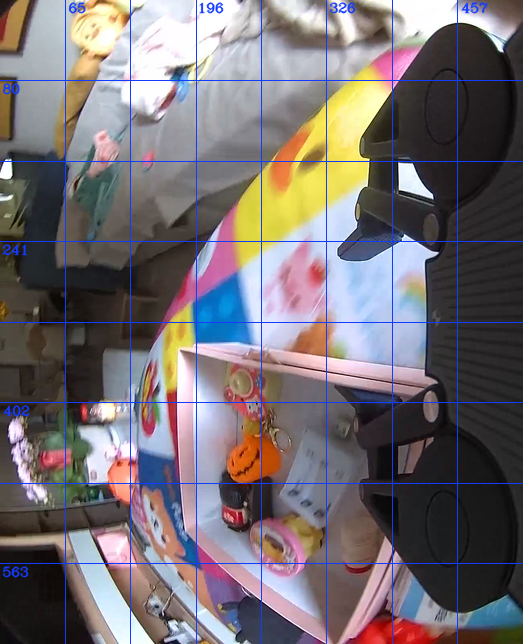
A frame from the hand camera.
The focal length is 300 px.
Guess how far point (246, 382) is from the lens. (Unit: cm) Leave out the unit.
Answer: 23.2
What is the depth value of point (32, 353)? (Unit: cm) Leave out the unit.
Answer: 278.5
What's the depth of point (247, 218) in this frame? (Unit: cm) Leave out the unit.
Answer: 28.1
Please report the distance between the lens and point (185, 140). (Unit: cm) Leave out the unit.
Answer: 62.1
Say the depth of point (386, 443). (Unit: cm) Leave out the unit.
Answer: 7.4
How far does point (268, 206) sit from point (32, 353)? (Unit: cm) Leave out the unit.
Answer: 390.7
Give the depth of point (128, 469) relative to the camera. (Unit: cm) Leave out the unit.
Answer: 72.1
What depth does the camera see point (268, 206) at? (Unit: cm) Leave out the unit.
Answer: 25.7
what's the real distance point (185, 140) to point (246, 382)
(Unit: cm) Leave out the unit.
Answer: 65.1
